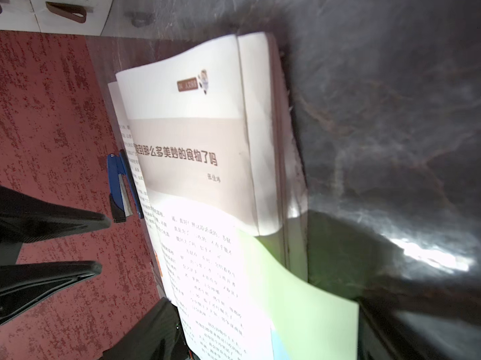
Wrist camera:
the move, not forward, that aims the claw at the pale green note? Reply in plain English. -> About 3.2cm right and 1.6cm down.
